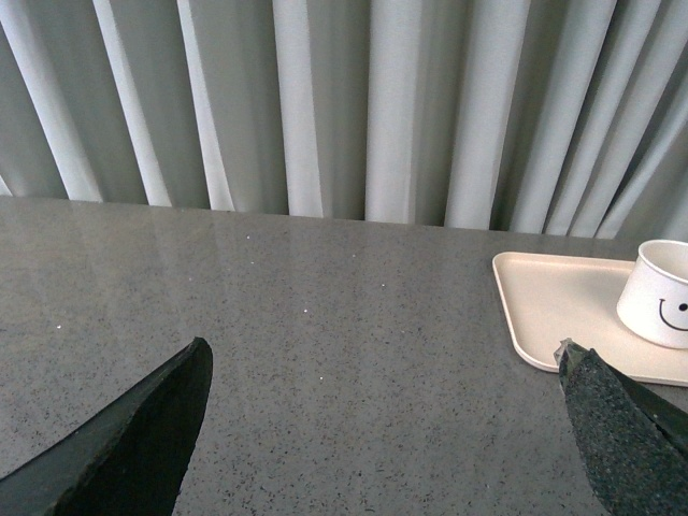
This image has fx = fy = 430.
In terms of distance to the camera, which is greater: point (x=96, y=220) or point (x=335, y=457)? Point (x=96, y=220) is farther.
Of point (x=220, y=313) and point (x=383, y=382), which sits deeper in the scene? It would be point (x=220, y=313).
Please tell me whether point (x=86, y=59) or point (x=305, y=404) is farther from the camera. I'd go with point (x=86, y=59).
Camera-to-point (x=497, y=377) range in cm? Somewhere near 40.7 centimetres.
